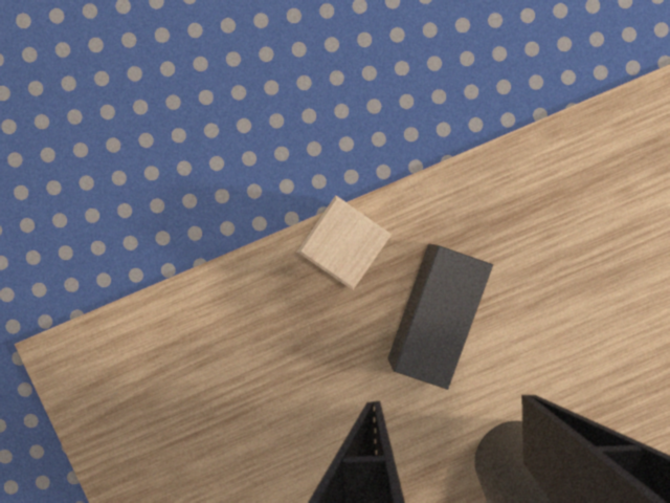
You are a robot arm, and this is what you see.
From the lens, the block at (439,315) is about 22 cm away.
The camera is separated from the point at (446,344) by 22 cm.
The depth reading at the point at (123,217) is 24 cm.
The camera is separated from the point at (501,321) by 24 cm.
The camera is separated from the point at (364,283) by 24 cm.
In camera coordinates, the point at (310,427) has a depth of 25 cm.
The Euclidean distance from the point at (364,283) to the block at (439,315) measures 4 cm.
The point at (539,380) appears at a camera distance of 25 cm.
